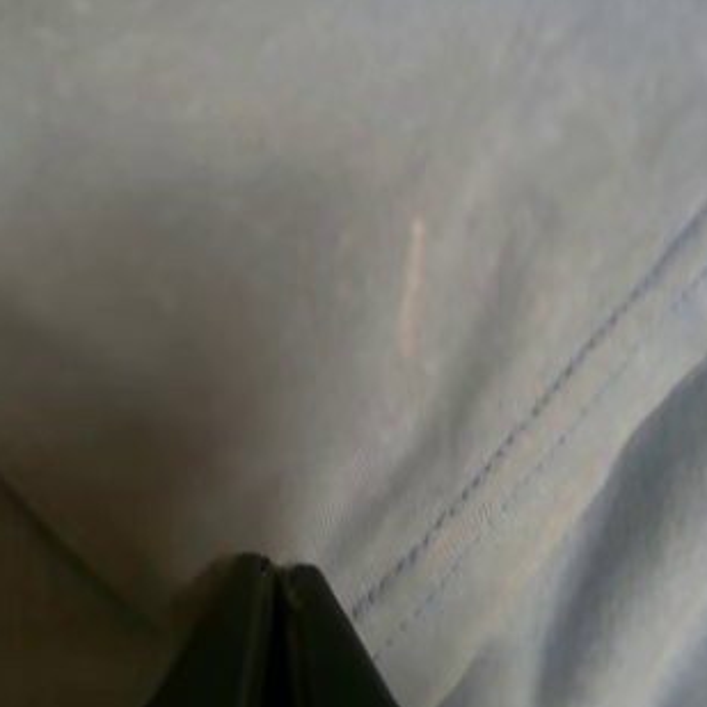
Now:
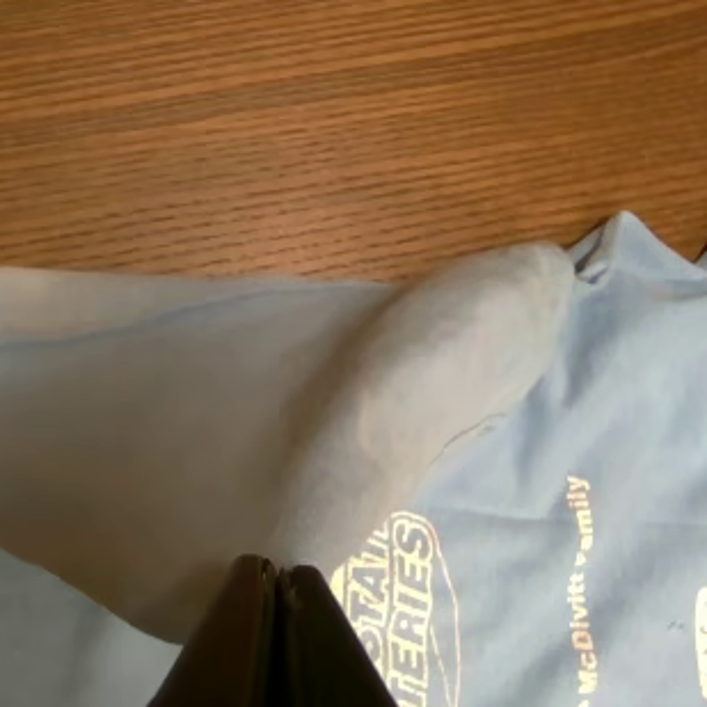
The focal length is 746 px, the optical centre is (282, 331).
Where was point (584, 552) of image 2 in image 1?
out of view
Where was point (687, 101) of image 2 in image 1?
out of view
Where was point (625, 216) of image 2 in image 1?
out of view
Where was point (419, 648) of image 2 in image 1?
out of view
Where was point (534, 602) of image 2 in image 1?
out of view
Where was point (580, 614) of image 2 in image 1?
out of view
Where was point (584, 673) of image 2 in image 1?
out of view
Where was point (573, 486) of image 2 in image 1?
out of view
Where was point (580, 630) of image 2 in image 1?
out of view
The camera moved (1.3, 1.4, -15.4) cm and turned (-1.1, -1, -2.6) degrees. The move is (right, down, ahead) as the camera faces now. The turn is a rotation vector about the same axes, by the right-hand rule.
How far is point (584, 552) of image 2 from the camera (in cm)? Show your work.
Same point in image 1: out of view, so can't triangulate
Depth ≈ 27.1 cm
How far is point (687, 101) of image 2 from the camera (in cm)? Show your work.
Same point in image 1: out of view, so can't triangulate
Depth ≈ 30.1 cm
